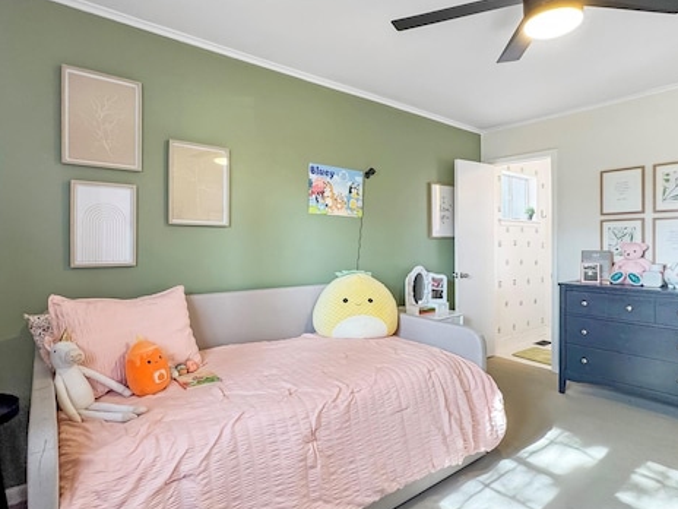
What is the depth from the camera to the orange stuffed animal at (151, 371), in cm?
170.2
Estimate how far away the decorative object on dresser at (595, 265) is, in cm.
331.1
